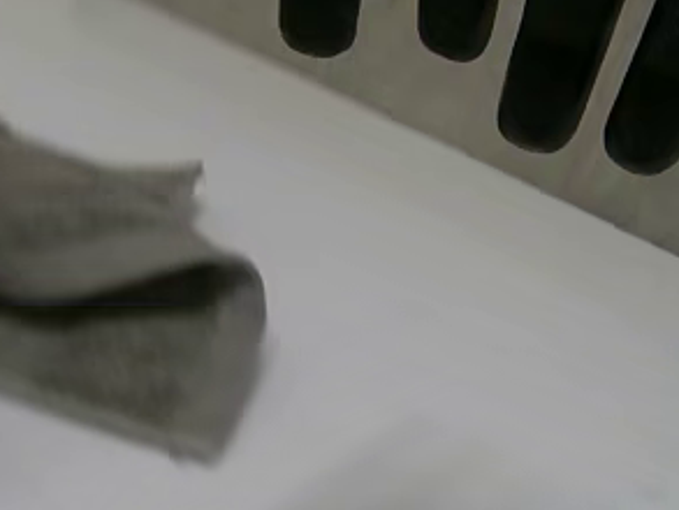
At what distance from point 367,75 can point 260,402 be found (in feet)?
1.702

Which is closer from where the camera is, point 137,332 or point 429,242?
point 137,332

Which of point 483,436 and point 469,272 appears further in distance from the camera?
point 469,272

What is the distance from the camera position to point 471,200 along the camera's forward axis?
25.81 inches

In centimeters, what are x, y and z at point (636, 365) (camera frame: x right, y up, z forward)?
(15.5, -5.8, 48.0)

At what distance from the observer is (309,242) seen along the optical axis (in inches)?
19.35

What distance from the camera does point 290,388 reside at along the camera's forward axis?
354 mm

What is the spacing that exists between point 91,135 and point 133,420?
0.290m

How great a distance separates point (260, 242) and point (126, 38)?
0.395m

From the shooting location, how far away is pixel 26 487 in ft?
0.865

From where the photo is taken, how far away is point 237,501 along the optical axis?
28.5 cm

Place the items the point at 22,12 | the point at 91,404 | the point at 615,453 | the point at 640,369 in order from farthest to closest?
1. the point at 22,12
2. the point at 640,369
3. the point at 615,453
4. the point at 91,404

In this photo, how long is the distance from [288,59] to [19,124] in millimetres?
362

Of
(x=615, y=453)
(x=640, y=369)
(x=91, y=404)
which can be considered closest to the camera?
(x=91, y=404)

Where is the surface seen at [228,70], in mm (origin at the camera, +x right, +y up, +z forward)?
(-96, 158, 792)

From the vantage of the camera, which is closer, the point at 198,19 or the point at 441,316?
the point at 441,316

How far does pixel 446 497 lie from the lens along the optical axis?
32.2 cm

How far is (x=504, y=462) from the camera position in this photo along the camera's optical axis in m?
0.354

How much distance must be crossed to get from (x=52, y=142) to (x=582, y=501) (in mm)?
343

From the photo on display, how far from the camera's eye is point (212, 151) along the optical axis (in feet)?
1.912

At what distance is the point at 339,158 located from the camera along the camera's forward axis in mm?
649

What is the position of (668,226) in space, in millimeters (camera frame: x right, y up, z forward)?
(246, 21, 693)

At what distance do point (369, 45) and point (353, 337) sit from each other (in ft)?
1.484
